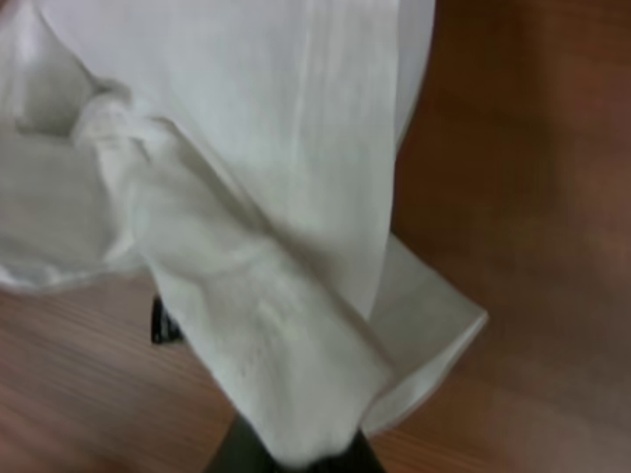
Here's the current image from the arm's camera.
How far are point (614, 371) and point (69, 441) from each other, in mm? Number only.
355

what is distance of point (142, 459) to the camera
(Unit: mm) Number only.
315

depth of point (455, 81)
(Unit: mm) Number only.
219

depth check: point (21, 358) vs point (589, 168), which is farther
point (21, 358)

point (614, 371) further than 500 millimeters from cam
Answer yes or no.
no

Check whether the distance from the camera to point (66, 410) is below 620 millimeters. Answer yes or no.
yes

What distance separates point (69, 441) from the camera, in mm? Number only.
326

